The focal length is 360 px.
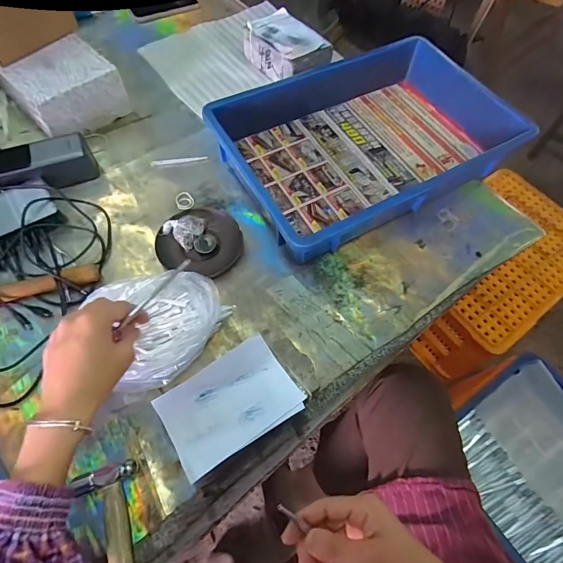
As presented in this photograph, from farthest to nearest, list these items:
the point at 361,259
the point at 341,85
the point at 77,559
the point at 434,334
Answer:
the point at 434,334 → the point at 341,85 → the point at 361,259 → the point at 77,559

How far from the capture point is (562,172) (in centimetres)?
122.5

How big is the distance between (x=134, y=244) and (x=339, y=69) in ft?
1.464

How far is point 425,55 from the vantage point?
2.049 feet

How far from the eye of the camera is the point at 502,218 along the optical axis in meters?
0.546

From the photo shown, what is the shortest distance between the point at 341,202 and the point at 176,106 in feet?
1.153

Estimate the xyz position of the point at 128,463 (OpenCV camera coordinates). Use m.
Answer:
(-0.160, 0.189, 0.378)

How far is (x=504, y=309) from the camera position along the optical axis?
0.783 meters

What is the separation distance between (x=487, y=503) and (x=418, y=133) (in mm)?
623

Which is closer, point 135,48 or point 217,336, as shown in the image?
point 217,336

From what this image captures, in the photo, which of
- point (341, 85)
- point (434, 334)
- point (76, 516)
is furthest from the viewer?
point (434, 334)

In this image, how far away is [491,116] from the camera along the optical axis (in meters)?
0.563

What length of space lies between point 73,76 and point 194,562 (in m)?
0.946

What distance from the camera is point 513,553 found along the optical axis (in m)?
0.530

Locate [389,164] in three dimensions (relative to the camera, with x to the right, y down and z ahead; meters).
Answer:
(0.174, -0.188, 0.585)

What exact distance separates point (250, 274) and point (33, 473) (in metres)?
0.312

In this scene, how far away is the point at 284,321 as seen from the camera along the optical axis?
1.536ft

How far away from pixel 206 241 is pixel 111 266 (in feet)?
0.438

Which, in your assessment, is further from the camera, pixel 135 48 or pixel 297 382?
pixel 135 48

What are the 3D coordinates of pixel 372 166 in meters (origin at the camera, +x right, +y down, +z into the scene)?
(0.147, -0.186, 0.584)

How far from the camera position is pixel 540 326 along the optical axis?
1.055m

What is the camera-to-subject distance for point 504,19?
1247mm
